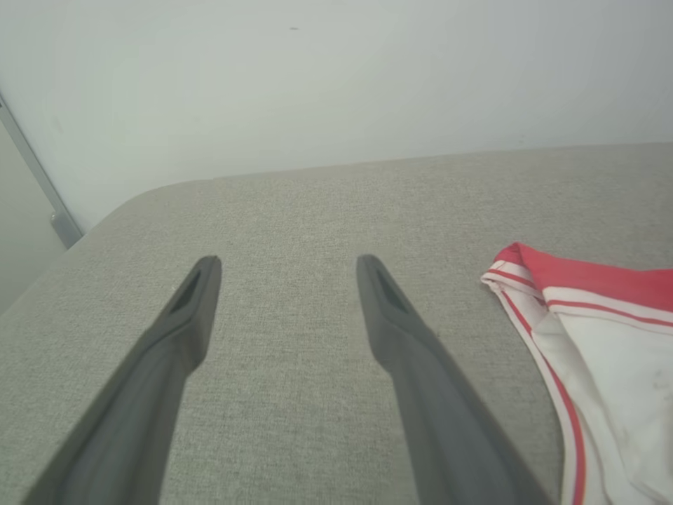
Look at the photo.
Operator: Can you tell if point (160, 371) is more than 10 cm away from the camera? Write 1 for yes and 0 for no.
Robot: 0
Operator: please estimate depth for point (538, 203)
Give it in centimetres. Use a full sentence.
Robot: The camera sees point (538, 203) at a depth of 32.1 cm.
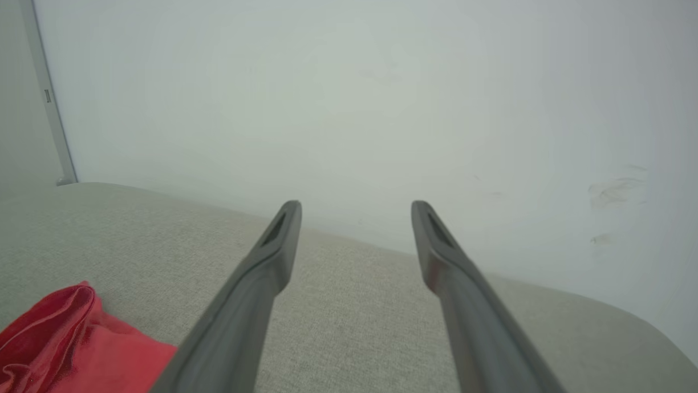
Operator: Can you tell if point (152, 247) is more than 20 cm away from the camera? Write 1 for yes and 0 for no.
Robot: 1
Operator: please estimate depth for point (524, 279)
Give it in centimetres. Use a full sentence.
Robot: The camera sees point (524, 279) at a depth of 58.4 cm.
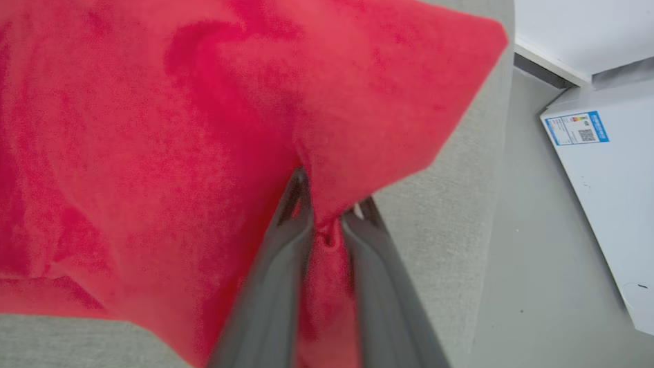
Operator: Can you tell if point (417, 209) is more than 30 cm away from the camera? Write 1 for yes and 0 for no.
Robot: 0
Operator: please estimate depth for point (176, 14)
Give it in centimetres. Use a full sentence.
Robot: The camera sees point (176, 14) at a depth of 13.4 cm.
